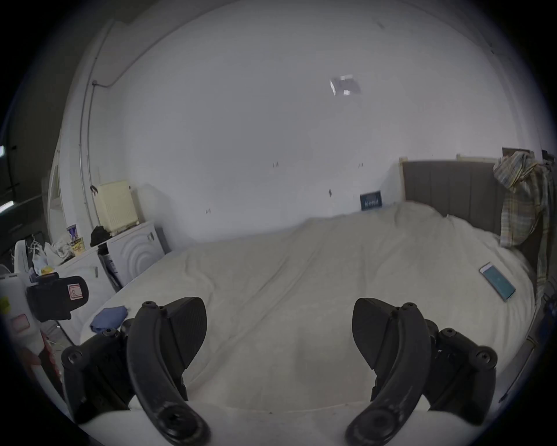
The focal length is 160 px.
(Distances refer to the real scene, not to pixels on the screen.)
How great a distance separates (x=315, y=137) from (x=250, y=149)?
18.83 inches

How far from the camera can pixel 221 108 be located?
3.464 feet

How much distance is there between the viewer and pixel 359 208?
114.9 cm

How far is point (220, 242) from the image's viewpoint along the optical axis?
122.0cm

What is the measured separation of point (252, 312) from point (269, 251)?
0.431 m

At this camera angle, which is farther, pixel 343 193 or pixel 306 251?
pixel 343 193

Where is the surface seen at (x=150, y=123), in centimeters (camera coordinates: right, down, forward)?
(-129.4, -101.0, 113.4)

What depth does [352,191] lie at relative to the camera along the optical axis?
1124 millimetres

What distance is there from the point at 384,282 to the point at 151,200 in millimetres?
1936

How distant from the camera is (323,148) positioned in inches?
42.07

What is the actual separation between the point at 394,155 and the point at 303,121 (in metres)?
0.734

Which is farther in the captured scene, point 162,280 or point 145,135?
point 145,135

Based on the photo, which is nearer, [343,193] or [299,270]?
[299,270]

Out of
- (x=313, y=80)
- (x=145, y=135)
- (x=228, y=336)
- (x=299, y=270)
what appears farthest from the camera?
(x=145, y=135)

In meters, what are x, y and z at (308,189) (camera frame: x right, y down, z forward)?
(0.218, -0.242, 1.165)

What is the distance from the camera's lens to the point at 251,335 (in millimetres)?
366

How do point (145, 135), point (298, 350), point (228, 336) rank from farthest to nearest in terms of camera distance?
point (145, 135), point (228, 336), point (298, 350)

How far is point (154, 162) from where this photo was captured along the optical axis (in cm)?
125.1

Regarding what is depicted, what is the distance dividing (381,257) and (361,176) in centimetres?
77.5

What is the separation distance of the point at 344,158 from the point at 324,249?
0.729 metres

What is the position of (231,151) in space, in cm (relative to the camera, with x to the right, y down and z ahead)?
(-36.1, -54.6, 115.3)

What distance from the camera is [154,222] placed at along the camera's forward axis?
56.84 inches

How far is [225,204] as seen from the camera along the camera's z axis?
1.277 m
